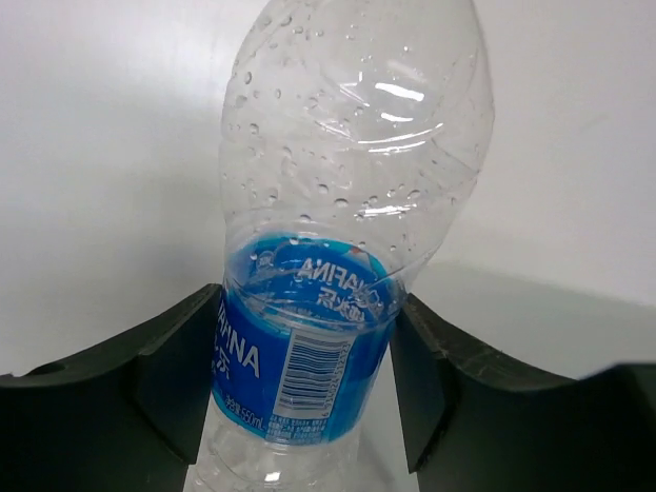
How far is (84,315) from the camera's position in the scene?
24.2 centimetres

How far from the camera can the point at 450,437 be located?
7.3 centimetres

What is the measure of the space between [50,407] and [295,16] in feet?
0.706

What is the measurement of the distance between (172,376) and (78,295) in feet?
0.613

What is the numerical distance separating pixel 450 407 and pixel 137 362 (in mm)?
59

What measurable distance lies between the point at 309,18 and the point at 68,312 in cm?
21.4

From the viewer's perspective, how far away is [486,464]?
65 millimetres

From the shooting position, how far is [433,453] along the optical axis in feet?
0.272

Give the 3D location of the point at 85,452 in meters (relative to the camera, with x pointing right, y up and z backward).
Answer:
(-0.037, -0.031, -0.061)

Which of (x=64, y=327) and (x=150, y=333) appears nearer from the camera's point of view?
(x=150, y=333)

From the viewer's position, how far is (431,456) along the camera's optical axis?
3.34 inches

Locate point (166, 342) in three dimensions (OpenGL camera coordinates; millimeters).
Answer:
(-36, -22, -91)

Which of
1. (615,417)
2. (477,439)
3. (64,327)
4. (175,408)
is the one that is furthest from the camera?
(64,327)

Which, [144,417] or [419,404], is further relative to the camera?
[419,404]

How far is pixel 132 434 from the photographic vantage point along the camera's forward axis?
0.229 ft

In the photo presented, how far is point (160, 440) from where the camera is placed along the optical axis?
0.271ft

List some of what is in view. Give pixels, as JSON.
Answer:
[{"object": "blue label", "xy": [250, 376]}]

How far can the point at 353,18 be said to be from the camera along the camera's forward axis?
22.0 cm
